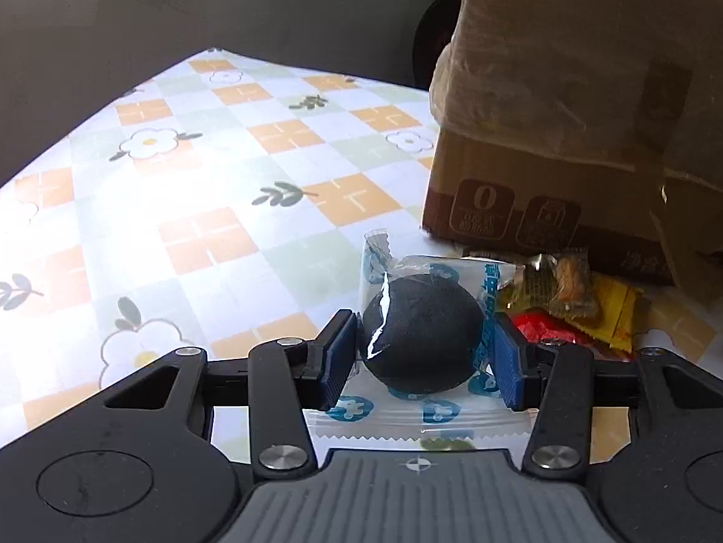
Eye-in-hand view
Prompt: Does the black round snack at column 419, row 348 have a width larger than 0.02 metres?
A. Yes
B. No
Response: A

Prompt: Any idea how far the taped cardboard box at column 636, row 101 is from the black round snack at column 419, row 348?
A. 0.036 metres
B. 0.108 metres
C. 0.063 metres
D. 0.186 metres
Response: D

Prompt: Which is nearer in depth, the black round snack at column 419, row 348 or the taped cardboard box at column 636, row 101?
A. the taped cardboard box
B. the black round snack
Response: B

